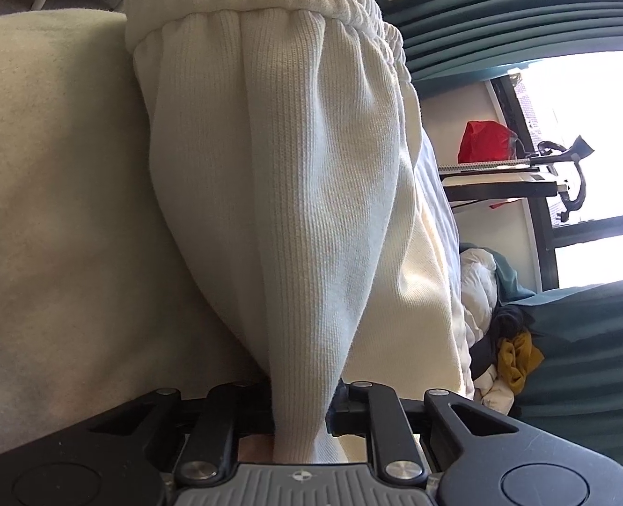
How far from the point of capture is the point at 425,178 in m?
0.415

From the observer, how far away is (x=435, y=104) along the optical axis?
54.55 inches

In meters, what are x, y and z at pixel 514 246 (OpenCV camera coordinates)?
(0.908, -0.046, 1.375)

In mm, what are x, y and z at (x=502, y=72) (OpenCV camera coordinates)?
(806, -783, 1171)

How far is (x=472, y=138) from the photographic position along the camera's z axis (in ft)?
3.796

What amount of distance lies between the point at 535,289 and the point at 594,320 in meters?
0.332

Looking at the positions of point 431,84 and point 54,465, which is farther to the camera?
point 431,84

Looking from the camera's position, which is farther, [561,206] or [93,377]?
[561,206]

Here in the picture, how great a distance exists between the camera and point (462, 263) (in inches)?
44.55

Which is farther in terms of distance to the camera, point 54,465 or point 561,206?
point 561,206

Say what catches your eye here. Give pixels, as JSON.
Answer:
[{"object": "cream ribbed garment", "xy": [290, 183]}]

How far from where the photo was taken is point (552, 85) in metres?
1.185

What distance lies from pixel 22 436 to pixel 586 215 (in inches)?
74.27

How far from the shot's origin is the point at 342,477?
2.19 inches

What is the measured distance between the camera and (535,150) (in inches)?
50.02

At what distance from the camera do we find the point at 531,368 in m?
1.147

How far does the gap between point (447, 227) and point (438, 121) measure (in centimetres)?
115.5
